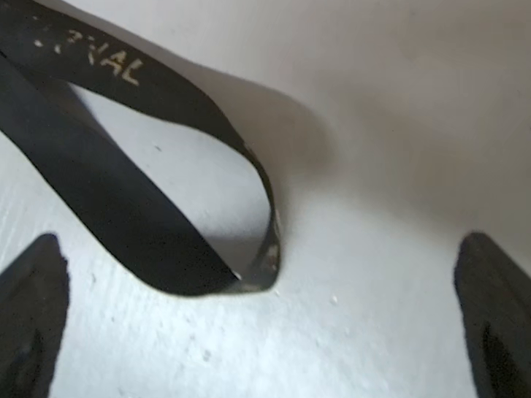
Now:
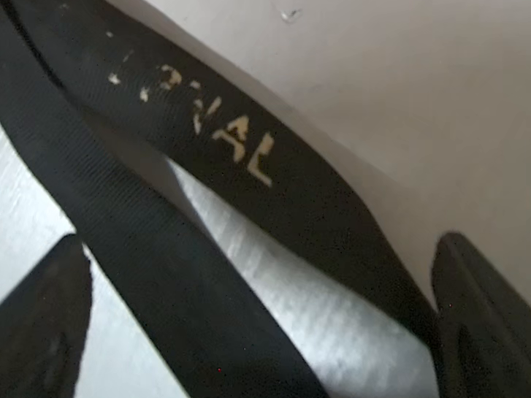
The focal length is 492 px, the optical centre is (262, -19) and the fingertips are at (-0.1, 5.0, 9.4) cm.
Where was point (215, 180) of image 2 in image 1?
[103, 89]
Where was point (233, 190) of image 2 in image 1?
[114, 92]
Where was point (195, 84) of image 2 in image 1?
[90, 38]
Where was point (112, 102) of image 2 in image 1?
[38, 59]
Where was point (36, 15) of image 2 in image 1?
out of view
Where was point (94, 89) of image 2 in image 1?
[27, 54]
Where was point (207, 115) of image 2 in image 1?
[97, 52]
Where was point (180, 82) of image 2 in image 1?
[81, 37]
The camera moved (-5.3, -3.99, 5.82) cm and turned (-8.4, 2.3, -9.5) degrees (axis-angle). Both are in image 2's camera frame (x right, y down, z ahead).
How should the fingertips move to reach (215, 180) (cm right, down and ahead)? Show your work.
In image 1: (103, 89)
Lens distortion: small
With the camera's turn undone = (103, 89) rotated by (8.4, -2.3, 9.5) degrees = (74, -12)
Disparity in y = -12 − 180 = -192 px
Pixels from centre = -12 − (-19) = 7 px
Depth = (focal length × move down − pixels from centre × move ahead) / disparity = (492 × (-3.99) − 7 × 5.82) / (-192) = (-1963.08 − 40.74) / (-192) = -2003.82 / (-192) = 10.4 cm
Right of the camera ≈ -1.0 cm
Down from the camera ≈ 3.9 cm
From the fingertips = (right, down, depth) − fingertips = (-1.0, 3.9, 10.4) − (-0.1, 5.0, 9.4) = (-0.9, -1.1, 1.0) cm
Between the fingers? maybe
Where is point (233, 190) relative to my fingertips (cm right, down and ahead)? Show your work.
In image 1: (114, 92)
Lens distortion: small
With the camera's turn undone = (114, 92) rotated by (8.4, -2.3, 9.5) degrees = (85, -8)
Disparity in y = -8 − 190 = -198 px
Pixels from centre = -8 − (-19) = 11 px
Depth = (focal length × move down − pixels from centre × move ahead) / disparity = (492 × (-3.99) − 11 × 5.82) / (-198) = (-1963.08 − 64.02) / (-198) = -2027.1 / (-198) = 10.2 cm
Right of the camera ≈ -0.6 cm
Down from the camera ≈ 4.1 cm
From the fingertips = (right, down, depth) − fingertips = (-0.6, 4.1, 10.2) − (-0.1, 5.0, 9.4) = (-0.5, -0.9, 0.8) cm
Between the fingers? maybe
